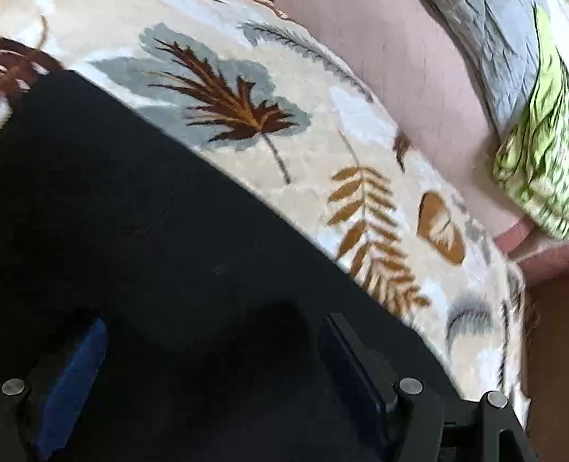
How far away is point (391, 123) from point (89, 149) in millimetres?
422

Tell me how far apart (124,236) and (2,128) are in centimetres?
8.2

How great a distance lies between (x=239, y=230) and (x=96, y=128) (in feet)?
0.293

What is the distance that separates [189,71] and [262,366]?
0.629ft

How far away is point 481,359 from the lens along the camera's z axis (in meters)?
0.363

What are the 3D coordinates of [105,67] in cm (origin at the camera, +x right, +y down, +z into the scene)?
(-10.1, -9.9, 15.8)

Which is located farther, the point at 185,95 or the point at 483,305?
the point at 483,305

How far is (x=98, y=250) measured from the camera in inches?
4.69

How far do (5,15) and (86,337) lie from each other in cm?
20.0

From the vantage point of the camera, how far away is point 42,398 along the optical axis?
2.31 inches

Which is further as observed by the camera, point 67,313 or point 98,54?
point 98,54

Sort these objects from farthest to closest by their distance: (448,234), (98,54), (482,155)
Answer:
(482,155), (448,234), (98,54)

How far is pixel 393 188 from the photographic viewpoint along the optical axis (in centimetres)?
34.1

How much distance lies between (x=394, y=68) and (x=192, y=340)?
1.608ft

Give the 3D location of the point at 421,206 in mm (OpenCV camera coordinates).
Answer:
(169, -29, 382)

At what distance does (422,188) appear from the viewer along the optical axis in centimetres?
41.1

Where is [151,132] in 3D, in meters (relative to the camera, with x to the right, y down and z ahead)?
(-0.068, -0.052, 0.158)

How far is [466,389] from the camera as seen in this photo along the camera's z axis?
318 mm

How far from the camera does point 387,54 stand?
443 mm

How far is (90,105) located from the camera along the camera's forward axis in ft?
0.463

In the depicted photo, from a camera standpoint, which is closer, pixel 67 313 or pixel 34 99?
pixel 67 313

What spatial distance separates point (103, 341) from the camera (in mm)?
103

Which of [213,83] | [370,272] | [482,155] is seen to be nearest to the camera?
[213,83]
